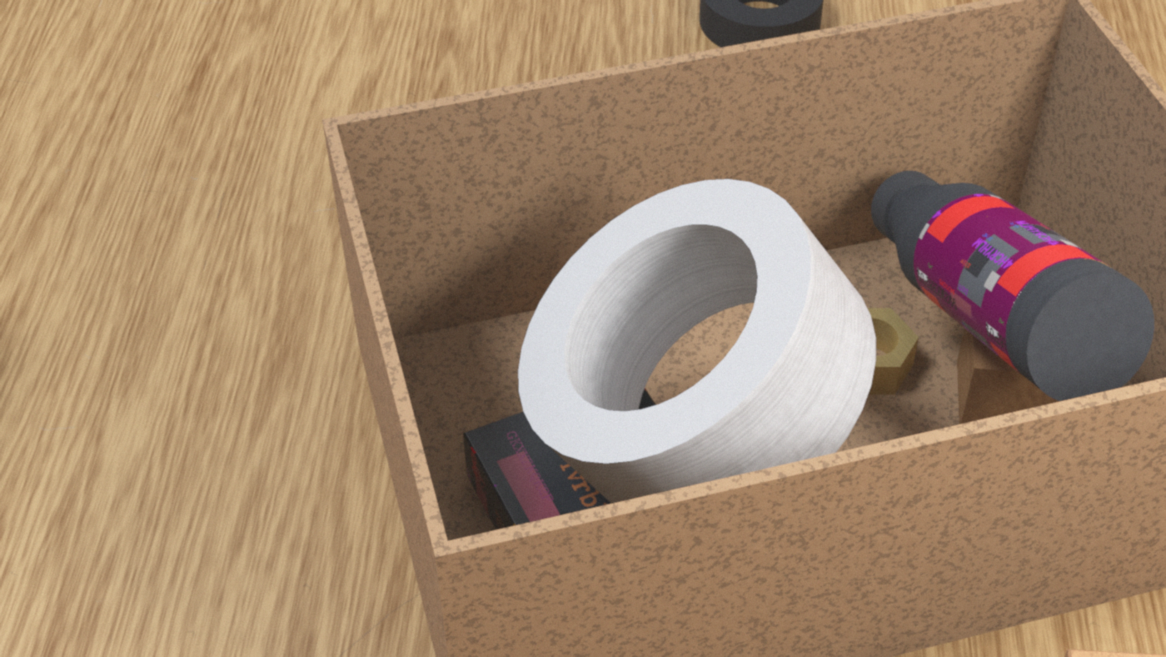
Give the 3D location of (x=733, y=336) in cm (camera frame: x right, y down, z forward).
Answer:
(6.2, 0.3, 68.3)

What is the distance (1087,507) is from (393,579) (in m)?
0.246

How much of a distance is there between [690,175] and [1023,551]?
0.204 metres

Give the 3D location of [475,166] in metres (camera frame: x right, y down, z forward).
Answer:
(-0.041, -0.062, 0.629)

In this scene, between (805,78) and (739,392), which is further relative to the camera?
(805,78)

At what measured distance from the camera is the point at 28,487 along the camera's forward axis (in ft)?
2.090

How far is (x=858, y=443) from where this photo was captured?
64.4cm

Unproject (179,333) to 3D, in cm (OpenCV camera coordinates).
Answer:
(-16.9, 0.2, 69.1)

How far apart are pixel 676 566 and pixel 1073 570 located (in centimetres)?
15.8

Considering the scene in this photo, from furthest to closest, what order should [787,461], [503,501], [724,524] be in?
[503,501] > [787,461] > [724,524]

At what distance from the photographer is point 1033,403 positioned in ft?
2.073

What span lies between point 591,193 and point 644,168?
2.3 centimetres

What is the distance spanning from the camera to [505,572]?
1.579 ft

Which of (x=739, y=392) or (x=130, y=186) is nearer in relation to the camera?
(x=739, y=392)

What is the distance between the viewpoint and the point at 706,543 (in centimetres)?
49.9

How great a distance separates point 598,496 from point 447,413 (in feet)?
0.297

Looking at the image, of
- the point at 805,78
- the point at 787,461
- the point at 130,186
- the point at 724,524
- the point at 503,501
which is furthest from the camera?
the point at 130,186

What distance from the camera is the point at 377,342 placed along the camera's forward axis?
536 millimetres

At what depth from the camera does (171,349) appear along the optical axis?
2.249 feet

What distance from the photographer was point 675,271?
1.952 feet

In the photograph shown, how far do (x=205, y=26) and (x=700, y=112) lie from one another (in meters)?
0.316

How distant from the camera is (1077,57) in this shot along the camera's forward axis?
2.141ft
